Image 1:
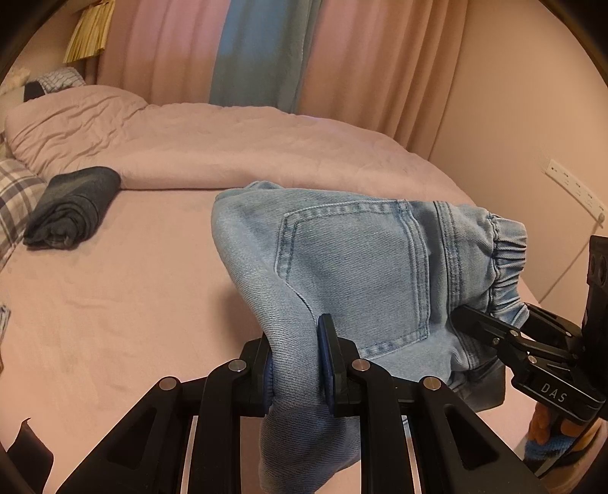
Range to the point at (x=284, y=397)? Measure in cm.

8.4cm

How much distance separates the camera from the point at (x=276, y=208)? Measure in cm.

13.6cm

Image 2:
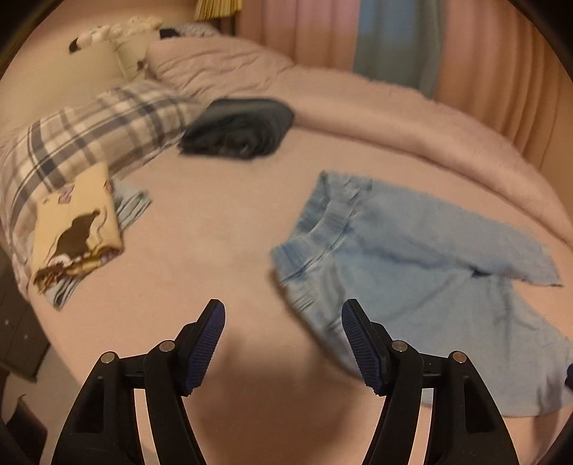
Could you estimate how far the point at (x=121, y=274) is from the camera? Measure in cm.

23.2cm

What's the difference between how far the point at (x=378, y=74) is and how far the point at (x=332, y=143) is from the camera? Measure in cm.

40.0cm

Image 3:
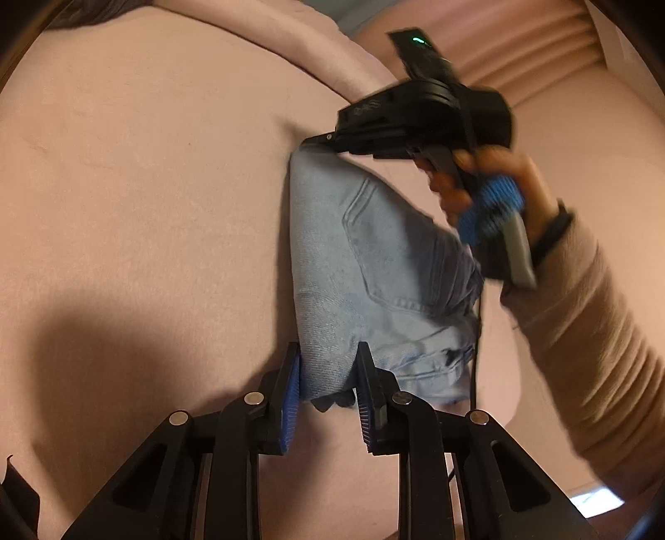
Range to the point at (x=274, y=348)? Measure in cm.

12.3cm

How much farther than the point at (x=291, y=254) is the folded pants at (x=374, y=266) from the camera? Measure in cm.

3.2cm

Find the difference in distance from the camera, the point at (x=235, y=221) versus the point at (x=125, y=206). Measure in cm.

4.6cm

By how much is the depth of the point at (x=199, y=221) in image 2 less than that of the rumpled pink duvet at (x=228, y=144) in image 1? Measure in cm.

24.3cm

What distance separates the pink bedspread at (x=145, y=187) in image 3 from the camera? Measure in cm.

10.2cm

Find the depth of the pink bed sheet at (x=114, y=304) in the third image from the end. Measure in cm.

23.7cm

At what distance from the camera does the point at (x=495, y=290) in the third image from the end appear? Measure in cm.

12.7cm

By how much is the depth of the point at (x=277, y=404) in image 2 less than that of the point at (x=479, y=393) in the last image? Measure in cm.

15.6cm

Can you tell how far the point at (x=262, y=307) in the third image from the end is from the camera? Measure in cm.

10.1cm

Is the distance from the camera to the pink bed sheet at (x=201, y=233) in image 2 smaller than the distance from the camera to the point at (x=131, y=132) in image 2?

yes

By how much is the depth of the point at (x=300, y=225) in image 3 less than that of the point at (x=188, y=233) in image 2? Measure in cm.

14.2cm

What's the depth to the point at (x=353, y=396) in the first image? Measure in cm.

6.6cm

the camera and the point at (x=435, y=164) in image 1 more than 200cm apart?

no

